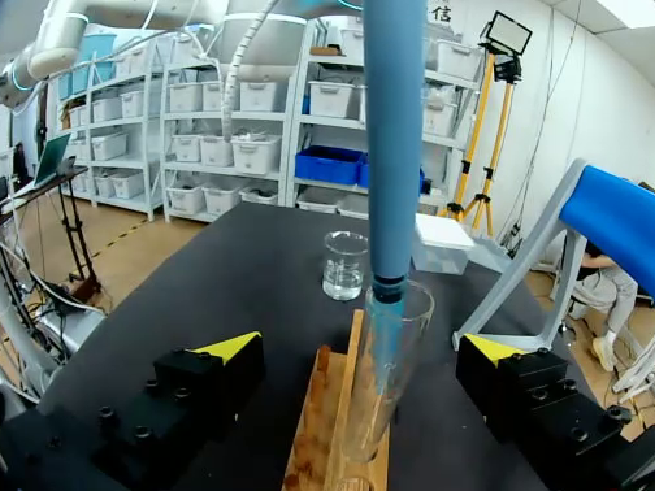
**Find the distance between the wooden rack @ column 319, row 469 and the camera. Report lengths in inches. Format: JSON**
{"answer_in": 6.6}

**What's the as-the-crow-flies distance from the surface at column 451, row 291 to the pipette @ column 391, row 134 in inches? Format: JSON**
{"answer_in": 17.0}

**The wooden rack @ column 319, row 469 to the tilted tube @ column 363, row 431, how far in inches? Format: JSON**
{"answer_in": 4.4}

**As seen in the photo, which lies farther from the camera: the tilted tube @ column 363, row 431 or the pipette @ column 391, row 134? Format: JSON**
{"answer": "tilted tube"}

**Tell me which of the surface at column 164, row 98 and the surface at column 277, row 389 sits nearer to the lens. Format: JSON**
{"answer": "surface at column 277, row 389"}

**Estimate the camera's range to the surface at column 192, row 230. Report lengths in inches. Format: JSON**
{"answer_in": 84.1}

